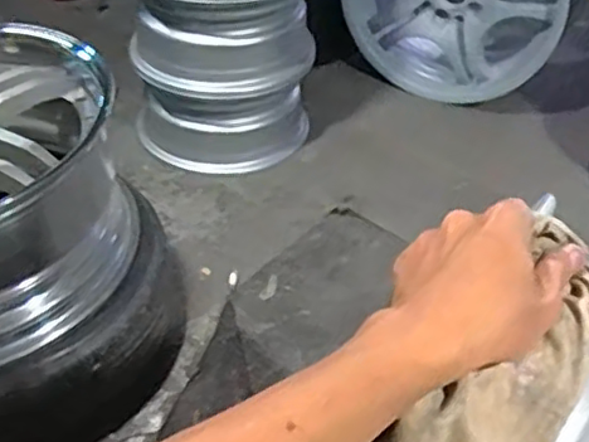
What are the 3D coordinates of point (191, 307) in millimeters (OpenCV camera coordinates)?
(-162, 137, 1176)

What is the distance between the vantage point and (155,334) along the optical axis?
3.373ft

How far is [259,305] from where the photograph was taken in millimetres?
1184

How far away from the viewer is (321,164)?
146.0 centimetres

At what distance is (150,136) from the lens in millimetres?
1532

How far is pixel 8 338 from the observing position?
2.889 ft

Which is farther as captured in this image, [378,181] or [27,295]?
[378,181]

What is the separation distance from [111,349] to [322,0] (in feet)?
3.466

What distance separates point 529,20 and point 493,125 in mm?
215

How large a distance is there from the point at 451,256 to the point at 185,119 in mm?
1147

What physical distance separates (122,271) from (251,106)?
0.569 metres

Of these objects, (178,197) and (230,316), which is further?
(178,197)

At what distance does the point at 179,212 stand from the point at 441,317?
1.042 meters

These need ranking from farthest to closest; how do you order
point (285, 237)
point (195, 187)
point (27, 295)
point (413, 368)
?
point (195, 187)
point (285, 237)
point (27, 295)
point (413, 368)

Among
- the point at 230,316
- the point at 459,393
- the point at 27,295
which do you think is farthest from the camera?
the point at 230,316

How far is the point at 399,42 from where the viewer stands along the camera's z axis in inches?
66.18

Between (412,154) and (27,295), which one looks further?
(412,154)

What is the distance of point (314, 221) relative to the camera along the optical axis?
1.334 meters

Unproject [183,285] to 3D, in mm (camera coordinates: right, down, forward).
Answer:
(-183, 106, 1222)

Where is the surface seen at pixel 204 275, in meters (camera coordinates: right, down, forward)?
(-0.150, 0.090, 1.239)

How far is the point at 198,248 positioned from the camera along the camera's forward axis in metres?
1.289

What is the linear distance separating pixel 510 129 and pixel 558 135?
0.091 metres

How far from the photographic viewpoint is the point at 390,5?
1.665m
